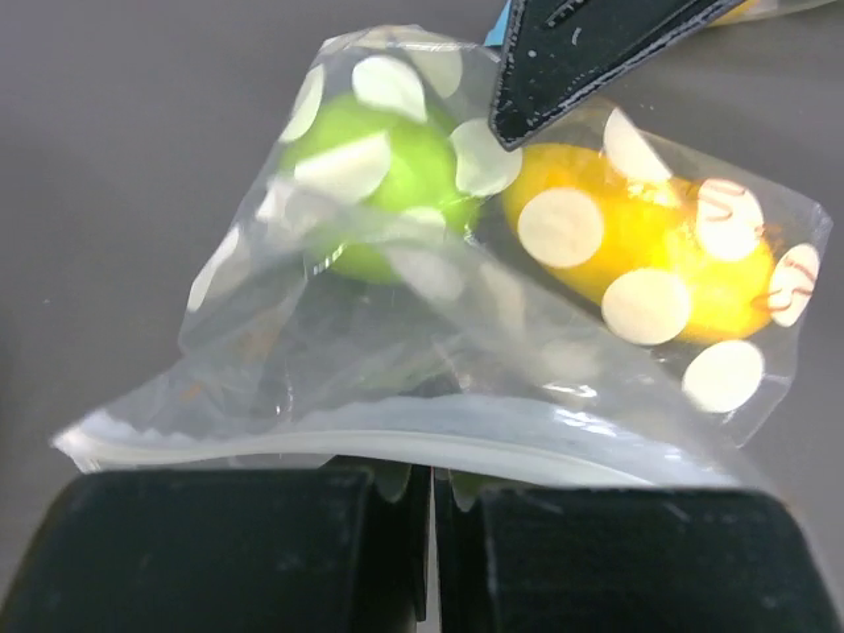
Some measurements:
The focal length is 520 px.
Q1. Could you check whether the oval plastic fruit located at (613, 236) is right or left of the gripper in this image?
A1. Right

Q2. Should a helper move the green apple left or right, as seen here, to put it in line with the gripper?
A2. Right

Q3. Does forward motion of 1.3 inches put the gripper's fingertips on the far side of the point level with the green apple? (Y/N)
A3. N

